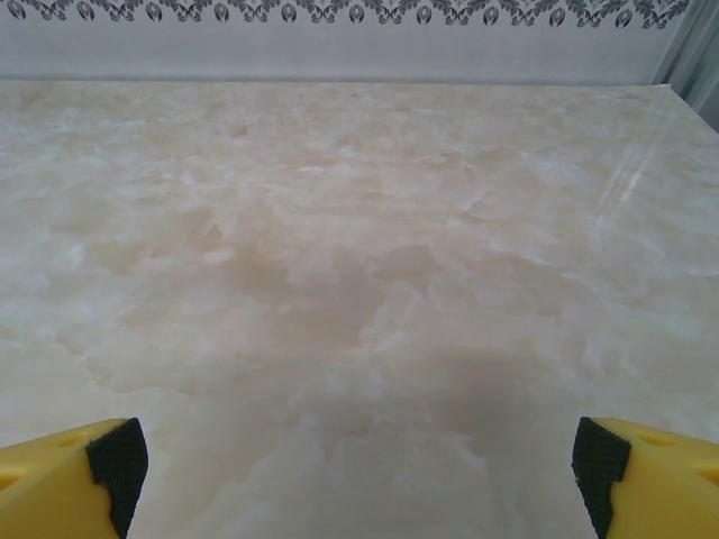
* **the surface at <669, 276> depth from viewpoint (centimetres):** 24.0
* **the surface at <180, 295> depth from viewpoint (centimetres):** 22.6
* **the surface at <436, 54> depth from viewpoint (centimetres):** 41.0
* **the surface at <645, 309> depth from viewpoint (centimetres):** 22.4
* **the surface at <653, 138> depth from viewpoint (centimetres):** 33.6
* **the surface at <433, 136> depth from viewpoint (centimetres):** 33.2
